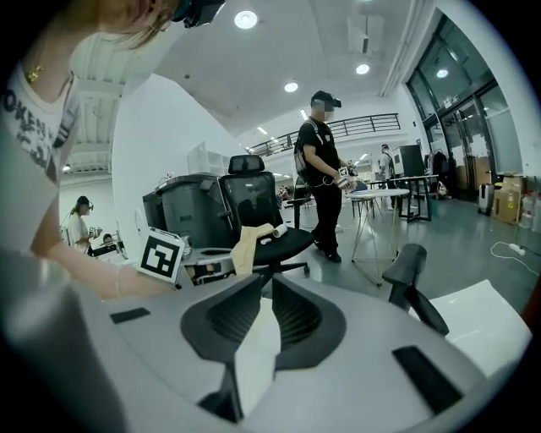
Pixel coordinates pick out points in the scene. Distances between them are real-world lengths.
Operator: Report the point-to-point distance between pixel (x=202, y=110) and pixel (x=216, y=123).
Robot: About 0.51 m.
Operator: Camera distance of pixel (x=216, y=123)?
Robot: About 2.79 m.
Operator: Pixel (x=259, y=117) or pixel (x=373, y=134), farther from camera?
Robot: Pixel (x=259, y=117).
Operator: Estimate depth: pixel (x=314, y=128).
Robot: About 0.96 m.
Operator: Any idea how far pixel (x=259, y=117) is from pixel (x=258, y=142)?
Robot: About 1.36 m.
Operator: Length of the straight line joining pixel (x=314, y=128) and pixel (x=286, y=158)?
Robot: About 4.90 m.
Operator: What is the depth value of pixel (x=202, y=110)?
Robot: About 2.34 m.
